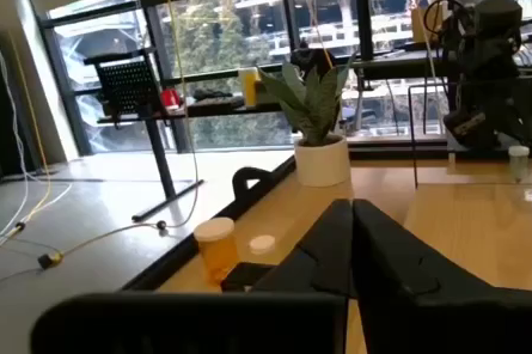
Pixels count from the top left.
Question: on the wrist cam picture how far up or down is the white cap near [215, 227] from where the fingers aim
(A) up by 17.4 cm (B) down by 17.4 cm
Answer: B

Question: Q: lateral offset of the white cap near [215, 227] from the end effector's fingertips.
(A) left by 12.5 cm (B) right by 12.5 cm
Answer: A

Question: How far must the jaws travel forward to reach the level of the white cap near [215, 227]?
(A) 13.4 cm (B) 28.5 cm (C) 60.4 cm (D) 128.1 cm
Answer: B

